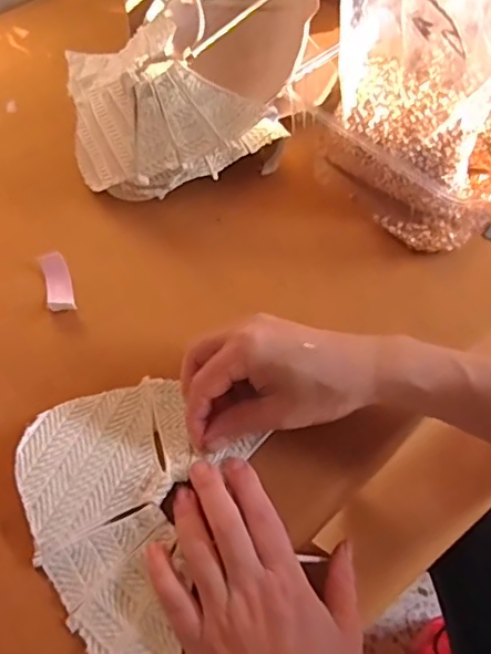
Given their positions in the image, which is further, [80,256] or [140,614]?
[80,256]

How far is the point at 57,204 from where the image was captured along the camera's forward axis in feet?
1.67

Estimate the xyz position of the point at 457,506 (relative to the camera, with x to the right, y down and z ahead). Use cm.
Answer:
(17.2, 14.5, 50.3)

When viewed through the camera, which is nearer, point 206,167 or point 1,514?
point 1,514

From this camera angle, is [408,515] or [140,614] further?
[408,515]

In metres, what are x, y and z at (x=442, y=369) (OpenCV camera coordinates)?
(0.114, 0.024, 0.353)

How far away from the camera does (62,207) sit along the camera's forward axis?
1.658 ft

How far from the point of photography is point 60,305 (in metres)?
0.46

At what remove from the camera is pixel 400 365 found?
35.8 centimetres

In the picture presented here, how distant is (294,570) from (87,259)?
0.892ft

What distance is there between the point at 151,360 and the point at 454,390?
0.21 meters

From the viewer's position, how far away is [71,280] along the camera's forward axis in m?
0.47

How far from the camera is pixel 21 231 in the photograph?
497 millimetres

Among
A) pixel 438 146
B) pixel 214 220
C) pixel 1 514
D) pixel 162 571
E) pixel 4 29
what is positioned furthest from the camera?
pixel 4 29

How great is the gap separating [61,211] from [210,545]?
11.53 inches

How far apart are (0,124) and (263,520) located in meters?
0.42

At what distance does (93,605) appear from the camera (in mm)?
359

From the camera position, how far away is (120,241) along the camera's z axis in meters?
0.49

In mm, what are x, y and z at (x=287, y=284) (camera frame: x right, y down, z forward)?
(32, -32, 469)

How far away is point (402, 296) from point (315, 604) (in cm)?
22.3

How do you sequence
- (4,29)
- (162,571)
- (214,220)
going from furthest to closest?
(4,29), (214,220), (162,571)

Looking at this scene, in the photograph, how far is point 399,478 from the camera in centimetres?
51.9

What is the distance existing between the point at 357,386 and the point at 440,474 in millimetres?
202
